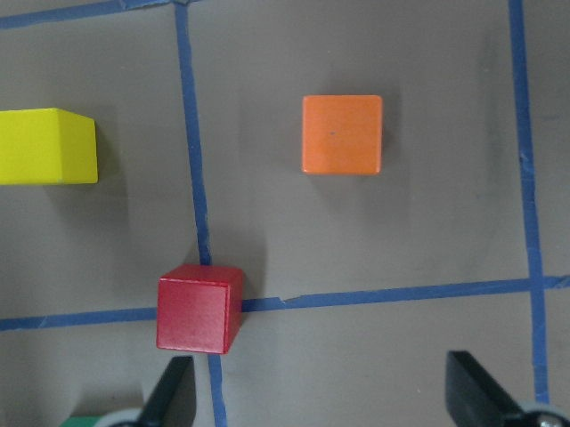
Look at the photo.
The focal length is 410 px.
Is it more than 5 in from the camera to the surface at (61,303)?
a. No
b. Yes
b.
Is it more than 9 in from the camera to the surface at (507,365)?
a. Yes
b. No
a.
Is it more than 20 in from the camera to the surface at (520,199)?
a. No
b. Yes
a.
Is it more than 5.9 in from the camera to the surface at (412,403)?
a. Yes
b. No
a.
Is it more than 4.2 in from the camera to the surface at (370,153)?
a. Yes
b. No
a.
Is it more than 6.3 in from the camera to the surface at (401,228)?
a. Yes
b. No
a.
